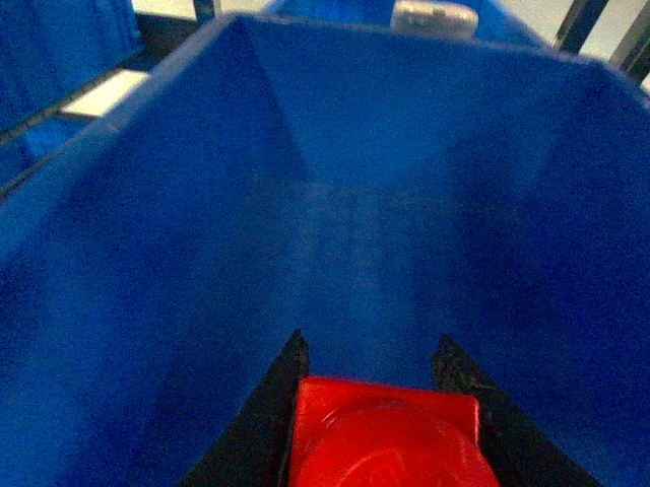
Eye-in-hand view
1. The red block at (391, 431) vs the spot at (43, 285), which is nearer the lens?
Closer: the red block at (391, 431)
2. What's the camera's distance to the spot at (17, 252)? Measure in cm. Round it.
About 14 cm.
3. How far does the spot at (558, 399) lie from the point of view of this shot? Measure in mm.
Depth: 307 mm.
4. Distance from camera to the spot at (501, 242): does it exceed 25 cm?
Yes.
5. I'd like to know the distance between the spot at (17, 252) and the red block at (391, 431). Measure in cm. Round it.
Estimated: 15 cm.
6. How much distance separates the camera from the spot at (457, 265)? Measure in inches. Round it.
Approximately 16 in.
